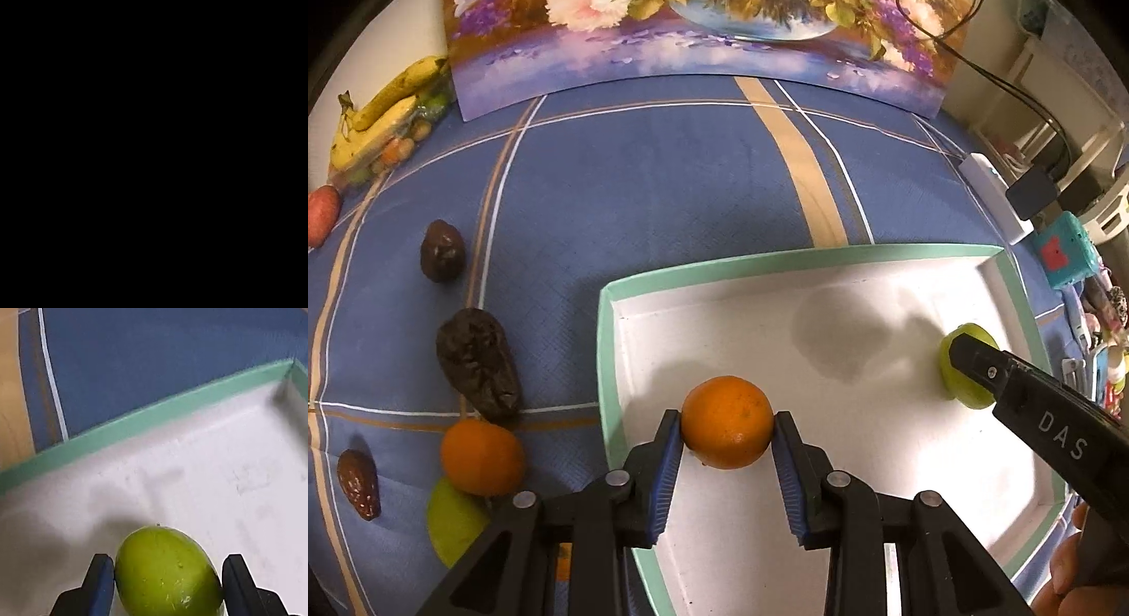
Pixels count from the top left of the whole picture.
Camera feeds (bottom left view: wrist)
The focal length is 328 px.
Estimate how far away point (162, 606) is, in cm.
10.3
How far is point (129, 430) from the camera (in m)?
0.151
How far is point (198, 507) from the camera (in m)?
0.154
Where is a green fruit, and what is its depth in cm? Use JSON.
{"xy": [169, 585], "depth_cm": 10.5}
